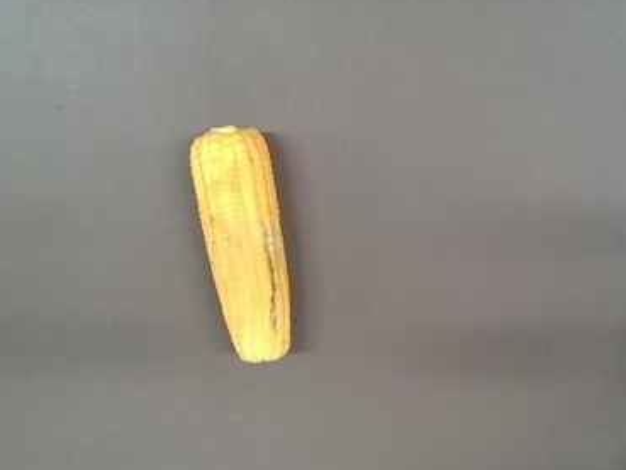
Measured from the camera, the closer of the spot at (223, 369) and the spot at (555, 27) is the spot at (555, 27).
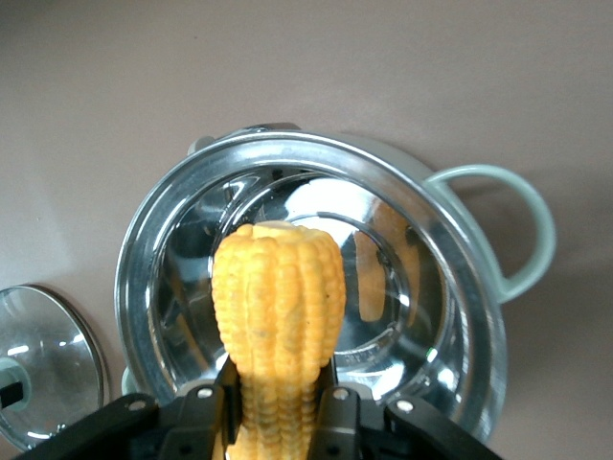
Measured from the camera, the closer of the spot at (388, 188) and the spot at (345, 227) is the spot at (388, 188).
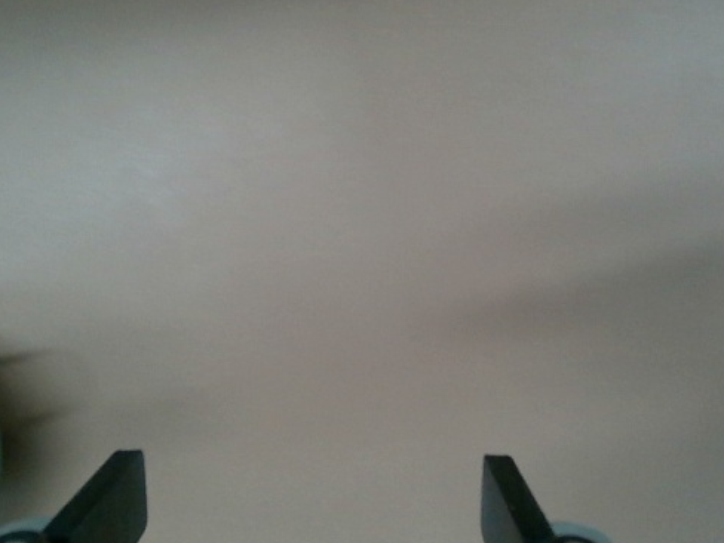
Measured from the camera, the closer of the spot at (546, 27) and the spot at (98, 502) is the spot at (98, 502).
